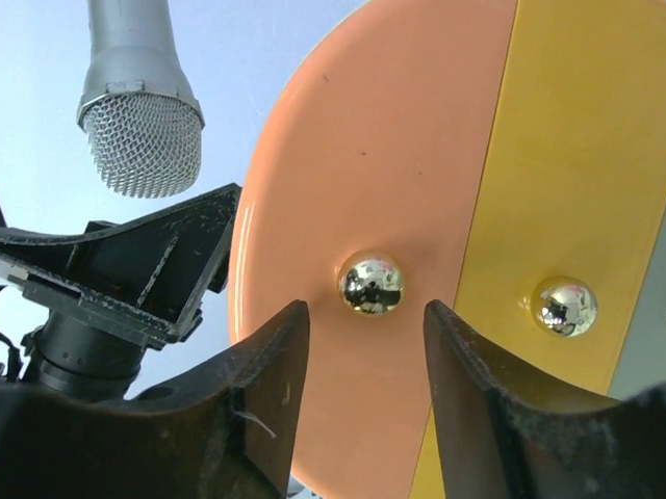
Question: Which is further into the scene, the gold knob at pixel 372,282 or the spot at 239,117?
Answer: The spot at 239,117 is farther.

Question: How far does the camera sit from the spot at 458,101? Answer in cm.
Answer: Its depth is about 14.2 centimetres.

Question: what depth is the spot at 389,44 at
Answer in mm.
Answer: Its depth is about 138 millimetres.

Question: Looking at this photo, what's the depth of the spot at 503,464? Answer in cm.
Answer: About 6.2 centimetres.

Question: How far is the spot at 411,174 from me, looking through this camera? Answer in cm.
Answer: Close to 14.6 centimetres.

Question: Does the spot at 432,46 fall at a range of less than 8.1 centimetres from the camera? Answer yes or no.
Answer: No

